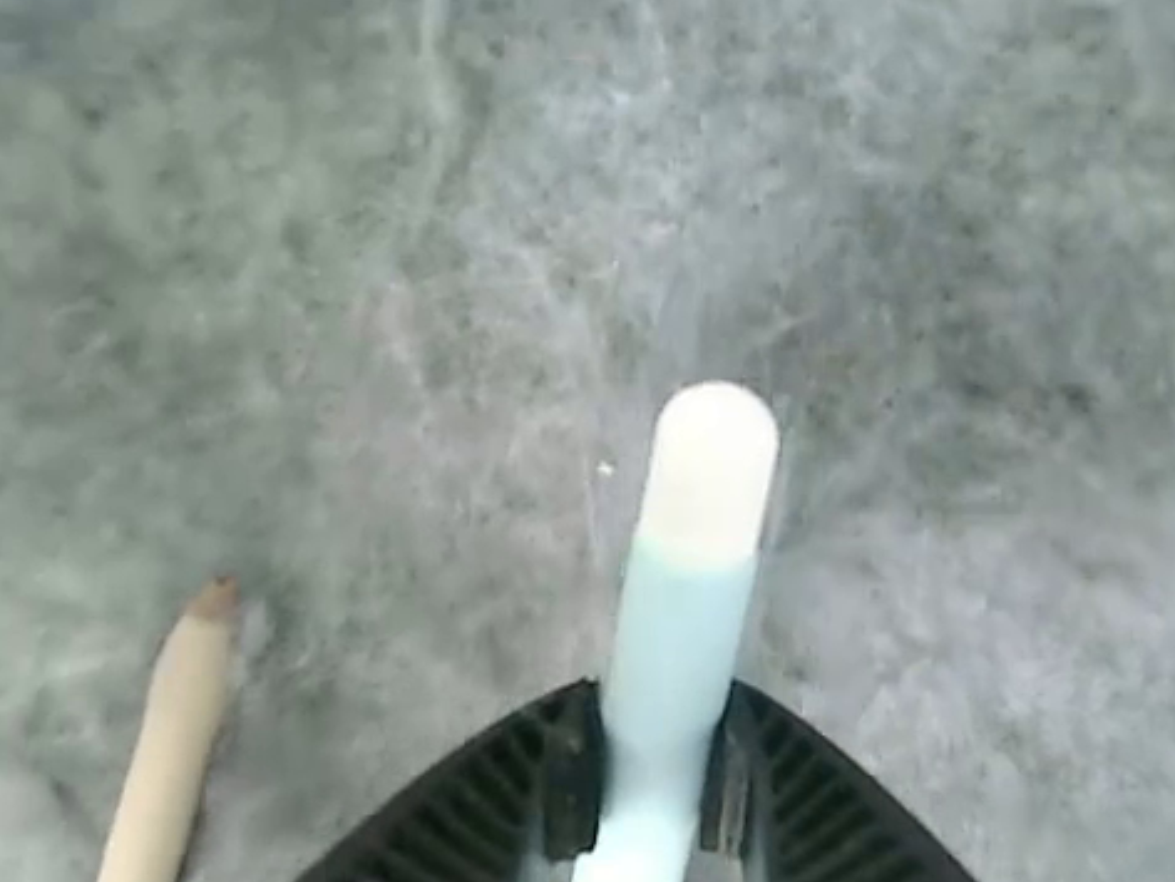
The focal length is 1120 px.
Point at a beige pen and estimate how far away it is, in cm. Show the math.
Position in the image: (187, 696)
Opposite edges: (118, 810), (189, 829)
Size in pixels = sqrt((189 - 118)^2 + (829 - 810)^2) = 73 px
True size ≈ 1.2 cm
Depth = focal length * true size / size in pixels = 1120 * 1.2 / 73 = 18.4 cm
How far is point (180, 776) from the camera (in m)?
0.179
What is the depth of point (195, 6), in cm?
15.2
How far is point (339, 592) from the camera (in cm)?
17.0
